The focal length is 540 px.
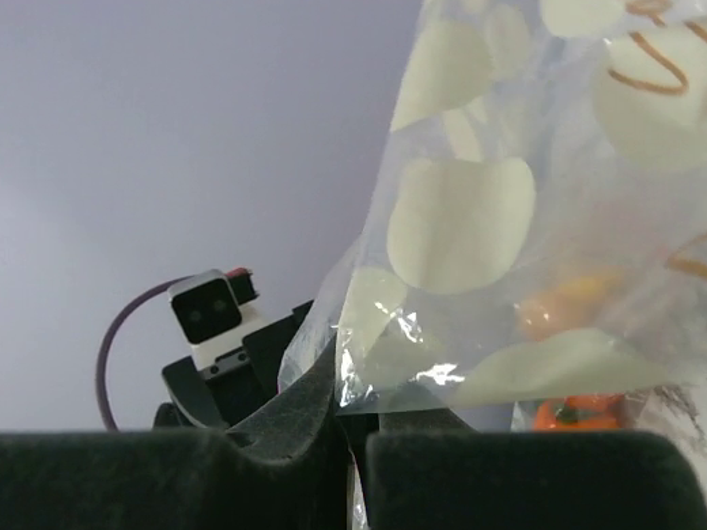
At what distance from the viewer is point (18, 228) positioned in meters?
0.72

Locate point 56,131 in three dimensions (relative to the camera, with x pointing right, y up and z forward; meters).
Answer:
(-0.381, 0.172, 0.708)

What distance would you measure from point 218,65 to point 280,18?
10.3 cm

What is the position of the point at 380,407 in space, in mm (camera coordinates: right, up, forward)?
(4, -23, 88)

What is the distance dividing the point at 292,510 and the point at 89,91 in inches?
30.38

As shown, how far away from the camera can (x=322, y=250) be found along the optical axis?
29.95 inches

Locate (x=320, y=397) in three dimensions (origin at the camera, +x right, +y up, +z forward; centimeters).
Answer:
(-0.6, -2.3, 9.2)

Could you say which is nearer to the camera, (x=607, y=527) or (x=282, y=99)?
(x=607, y=527)

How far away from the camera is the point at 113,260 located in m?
0.74

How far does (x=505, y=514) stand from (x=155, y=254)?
765 mm

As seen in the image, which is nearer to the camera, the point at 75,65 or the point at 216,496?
the point at 216,496

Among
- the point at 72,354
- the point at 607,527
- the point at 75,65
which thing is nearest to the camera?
the point at 607,527

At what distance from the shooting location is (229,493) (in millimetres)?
34

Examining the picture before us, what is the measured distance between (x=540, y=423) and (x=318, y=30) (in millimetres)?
556

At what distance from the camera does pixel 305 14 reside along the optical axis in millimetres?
707

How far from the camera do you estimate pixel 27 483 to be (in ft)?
0.11

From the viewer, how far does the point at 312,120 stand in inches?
28.76

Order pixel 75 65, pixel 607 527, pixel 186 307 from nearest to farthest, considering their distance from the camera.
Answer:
pixel 607 527, pixel 186 307, pixel 75 65

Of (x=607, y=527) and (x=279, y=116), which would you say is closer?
(x=607, y=527)

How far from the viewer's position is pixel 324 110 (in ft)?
2.39

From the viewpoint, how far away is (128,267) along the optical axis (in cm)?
74.5

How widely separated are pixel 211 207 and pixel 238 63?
0.635ft

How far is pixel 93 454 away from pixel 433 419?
5.6cm
